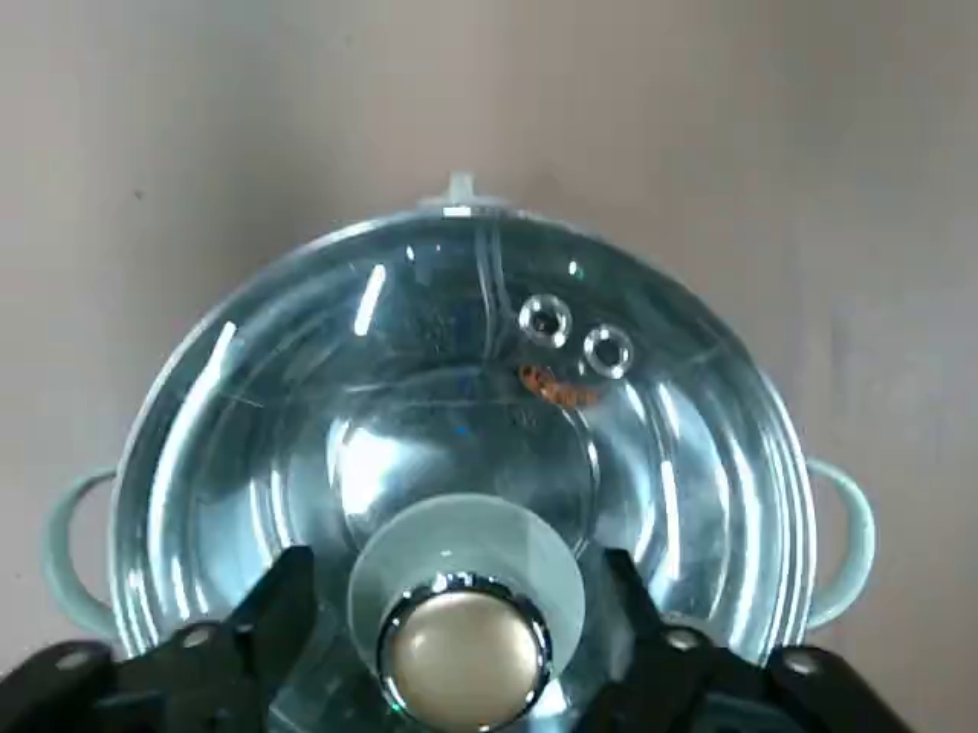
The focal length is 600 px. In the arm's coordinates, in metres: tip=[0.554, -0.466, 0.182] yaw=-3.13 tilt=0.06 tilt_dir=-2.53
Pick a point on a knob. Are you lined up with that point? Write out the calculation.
Knob: pixel (466, 657)
Spot straight below the gripper: (460, 567)
Gap right in the picture ≈ 0.002 m
Gap up in the picture ≈ -0.019 m
Picture right, in the arm's axes = (cos(yaw), sin(yaw)) = (cos(-3.13), sin(-3.13)) = (-1.000, -0.012)
Picture up, in the arm's axes = (-sin(yaw), cos(yaw)) = (0.012, -1.000)
Move = gap right · picture right + gap up · picture up = 0.002 · (-1.000, -0.012) + (-0.019) · (0.012, -1.000) = (-0.002, 0.019) m
New position = tip + move = (0.554, -0.466) + (-0.002, 0.019) = (0.552, -0.447) m
Length of the move = √((-0.002)² + 0.019²) = 0.019 m
Lined up (within 0.02 m)? 0.019 < 0.02, so yes
